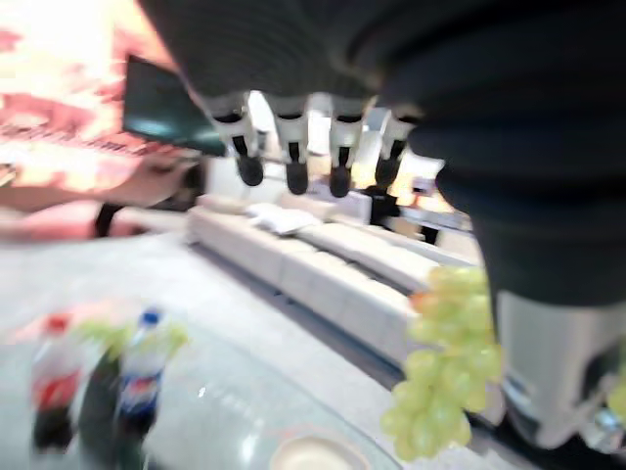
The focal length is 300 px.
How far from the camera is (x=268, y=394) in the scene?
69.1 cm

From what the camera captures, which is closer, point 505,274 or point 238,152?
point 505,274

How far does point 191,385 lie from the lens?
2.140 feet

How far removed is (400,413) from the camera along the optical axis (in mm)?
185

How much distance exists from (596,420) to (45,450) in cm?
65.2

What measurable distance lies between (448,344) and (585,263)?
0.507 feet

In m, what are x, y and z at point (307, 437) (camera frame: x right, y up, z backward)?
(-0.023, -0.340, -0.550)

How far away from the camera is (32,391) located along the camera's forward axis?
1.403 ft

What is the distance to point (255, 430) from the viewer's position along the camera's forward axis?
0.589m

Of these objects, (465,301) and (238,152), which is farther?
(465,301)

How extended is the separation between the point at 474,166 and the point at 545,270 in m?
0.031

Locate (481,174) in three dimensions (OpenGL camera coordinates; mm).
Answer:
(35, 16, -65)

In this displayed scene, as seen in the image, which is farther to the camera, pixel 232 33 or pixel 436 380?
pixel 436 380

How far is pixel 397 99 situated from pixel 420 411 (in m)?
0.181

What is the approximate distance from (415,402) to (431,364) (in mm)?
27

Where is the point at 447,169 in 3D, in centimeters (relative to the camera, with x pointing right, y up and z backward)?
(3.0, 1.9, -7.2)

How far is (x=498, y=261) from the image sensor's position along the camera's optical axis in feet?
0.253

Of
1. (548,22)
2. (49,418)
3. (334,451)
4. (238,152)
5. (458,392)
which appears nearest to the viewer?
(548,22)

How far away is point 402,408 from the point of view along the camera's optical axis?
18.4 centimetres

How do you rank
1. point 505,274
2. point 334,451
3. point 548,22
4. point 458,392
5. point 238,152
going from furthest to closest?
point 334,451, point 458,392, point 238,152, point 505,274, point 548,22

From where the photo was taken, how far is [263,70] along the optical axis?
72 millimetres

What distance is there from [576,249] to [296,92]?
0.075 meters

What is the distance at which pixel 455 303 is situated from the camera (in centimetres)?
21.7
